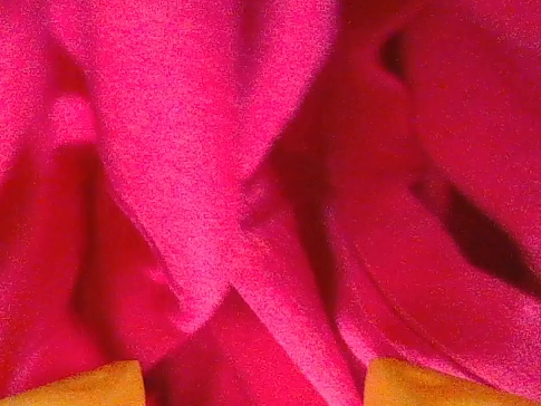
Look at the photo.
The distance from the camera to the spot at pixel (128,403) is 3.2 inches.
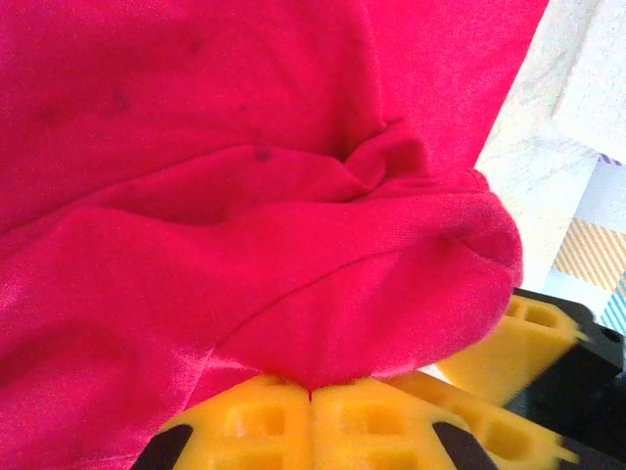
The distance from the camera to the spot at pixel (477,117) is 9.9 inches.
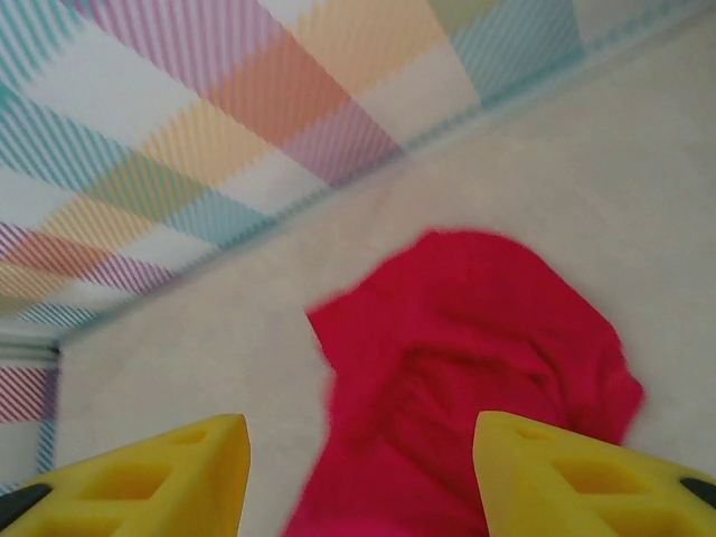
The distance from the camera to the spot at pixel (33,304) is 23.8 inches.
